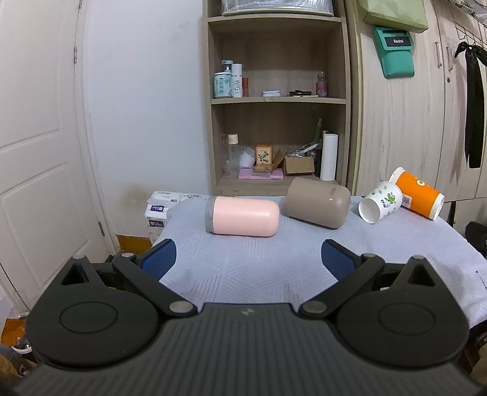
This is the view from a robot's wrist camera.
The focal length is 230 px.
Say how far the pale cloth at 250,268 is from the taupe cup at 318,201. roughly 15.9 cm
How long is the pink cup at 243,215 physically? roughly 11.5 cm
Measure the width of the pink cup at 243,215 from the image. roughly 6.0 cm
What's the range from the camera to the taupe cup at 318,201? roughly 36.2 cm
which one closer to camera, the pale cloth or the orange paper cup at 418,193? the pale cloth
Give me the range from the camera to the pink cup at 243,215. roughly 34.7 cm
